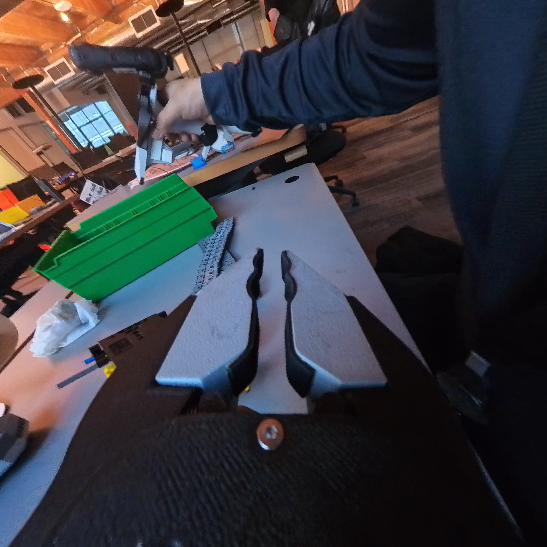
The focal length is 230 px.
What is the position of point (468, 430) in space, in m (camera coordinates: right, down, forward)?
(0.127, 0.103, 0.150)

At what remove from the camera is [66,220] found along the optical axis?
1841 mm

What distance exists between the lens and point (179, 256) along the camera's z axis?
452 mm

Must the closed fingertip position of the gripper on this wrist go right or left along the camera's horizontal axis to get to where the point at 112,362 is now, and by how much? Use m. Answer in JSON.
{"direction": "left", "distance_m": 0.129}

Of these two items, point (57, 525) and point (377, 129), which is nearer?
point (57, 525)

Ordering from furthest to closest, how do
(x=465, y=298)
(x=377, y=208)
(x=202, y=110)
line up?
(x=377, y=208)
(x=202, y=110)
(x=465, y=298)

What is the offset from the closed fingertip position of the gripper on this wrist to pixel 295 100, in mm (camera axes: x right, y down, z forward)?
(33, -242, 188)

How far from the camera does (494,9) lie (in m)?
0.112

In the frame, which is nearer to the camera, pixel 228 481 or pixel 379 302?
pixel 228 481

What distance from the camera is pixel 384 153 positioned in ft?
6.887

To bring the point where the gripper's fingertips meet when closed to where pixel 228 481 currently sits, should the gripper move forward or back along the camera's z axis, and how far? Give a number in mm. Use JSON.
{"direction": "back", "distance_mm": 109}

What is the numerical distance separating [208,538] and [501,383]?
7.45 inches

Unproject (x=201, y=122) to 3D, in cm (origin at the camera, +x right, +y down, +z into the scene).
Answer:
(-12.6, -26.4, 40.1)

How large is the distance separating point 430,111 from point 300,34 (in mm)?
1912

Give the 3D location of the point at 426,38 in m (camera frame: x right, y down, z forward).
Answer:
(0.155, -0.238, 0.233)

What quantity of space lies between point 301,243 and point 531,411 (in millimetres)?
265

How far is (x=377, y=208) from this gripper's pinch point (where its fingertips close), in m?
1.592

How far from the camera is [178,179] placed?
1.862 feet

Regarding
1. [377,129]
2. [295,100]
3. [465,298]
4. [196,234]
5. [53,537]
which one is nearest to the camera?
[53,537]

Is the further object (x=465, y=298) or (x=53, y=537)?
(x=465, y=298)

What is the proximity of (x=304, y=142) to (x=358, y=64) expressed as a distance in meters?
0.356

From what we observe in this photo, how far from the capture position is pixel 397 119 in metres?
2.639

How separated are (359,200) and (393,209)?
0.285m

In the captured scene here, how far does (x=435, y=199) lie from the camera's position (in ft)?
4.538

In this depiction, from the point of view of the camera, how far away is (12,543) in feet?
0.130

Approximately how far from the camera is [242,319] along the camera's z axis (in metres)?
0.084

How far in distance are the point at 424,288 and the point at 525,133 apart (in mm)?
243
